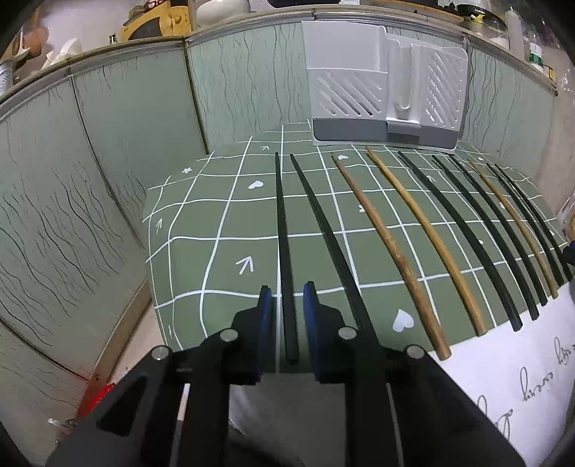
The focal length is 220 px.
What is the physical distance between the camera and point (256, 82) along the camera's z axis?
590 millimetres

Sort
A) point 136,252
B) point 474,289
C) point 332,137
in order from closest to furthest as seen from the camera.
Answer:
1. point 474,289
2. point 332,137
3. point 136,252

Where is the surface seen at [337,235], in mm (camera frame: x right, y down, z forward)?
(37, 2, 161)

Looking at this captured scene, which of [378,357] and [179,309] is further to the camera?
[179,309]

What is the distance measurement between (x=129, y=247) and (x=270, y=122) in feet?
1.94

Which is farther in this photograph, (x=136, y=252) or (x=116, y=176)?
(x=136, y=252)

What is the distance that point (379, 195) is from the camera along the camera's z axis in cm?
19.3

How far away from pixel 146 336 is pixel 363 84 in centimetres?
81.8

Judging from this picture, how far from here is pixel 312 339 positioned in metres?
0.09

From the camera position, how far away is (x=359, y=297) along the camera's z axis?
123 millimetres

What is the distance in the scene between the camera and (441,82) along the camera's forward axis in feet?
0.65

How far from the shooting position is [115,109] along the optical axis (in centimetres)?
38.6

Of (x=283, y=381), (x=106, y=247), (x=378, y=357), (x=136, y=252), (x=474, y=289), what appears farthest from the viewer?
(x=136, y=252)

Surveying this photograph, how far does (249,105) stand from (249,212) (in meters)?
0.63

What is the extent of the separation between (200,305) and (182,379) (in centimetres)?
6.8

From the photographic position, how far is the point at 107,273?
453mm

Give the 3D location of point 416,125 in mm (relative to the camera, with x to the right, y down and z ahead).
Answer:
(181, -153, 250)

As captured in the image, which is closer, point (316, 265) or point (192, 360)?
point (192, 360)

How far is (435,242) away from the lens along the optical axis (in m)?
0.14

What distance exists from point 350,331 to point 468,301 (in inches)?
3.95

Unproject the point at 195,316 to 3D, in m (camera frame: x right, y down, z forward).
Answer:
(-0.057, 0.051, 0.124)

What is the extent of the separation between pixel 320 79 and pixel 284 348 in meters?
0.28

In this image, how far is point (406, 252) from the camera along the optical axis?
144mm
